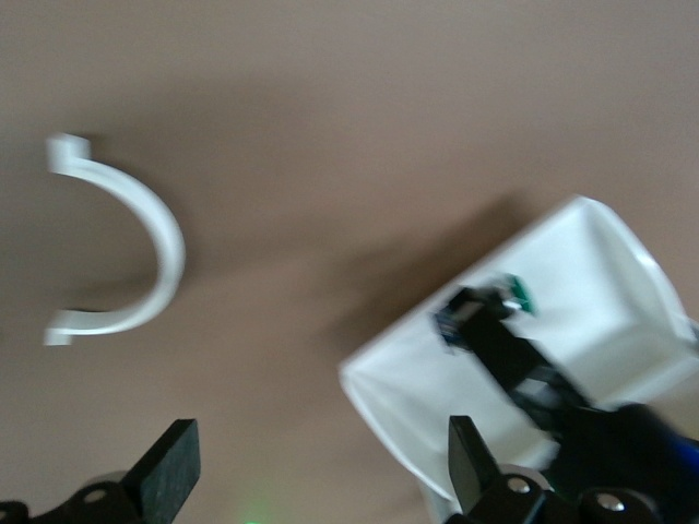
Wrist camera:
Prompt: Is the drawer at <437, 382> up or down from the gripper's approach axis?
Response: Move down.

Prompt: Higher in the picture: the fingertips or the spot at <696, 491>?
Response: In the picture, the fingertips appear higher than the spot at <696, 491>.

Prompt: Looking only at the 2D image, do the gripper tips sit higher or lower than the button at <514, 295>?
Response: The gripper tips are lower in the 2D image.

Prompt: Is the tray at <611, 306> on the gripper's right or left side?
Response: Right, that's it.

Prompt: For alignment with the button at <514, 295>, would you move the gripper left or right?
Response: Right, judging by the image.

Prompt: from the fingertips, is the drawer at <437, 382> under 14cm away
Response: No

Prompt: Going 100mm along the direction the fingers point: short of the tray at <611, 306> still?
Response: Yes

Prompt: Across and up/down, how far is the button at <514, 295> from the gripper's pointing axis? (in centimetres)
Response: It's 14.2cm to the right and 2.3cm up.

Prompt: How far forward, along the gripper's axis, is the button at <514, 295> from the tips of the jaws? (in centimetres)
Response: Roughly 18.4cm ahead of the tips.

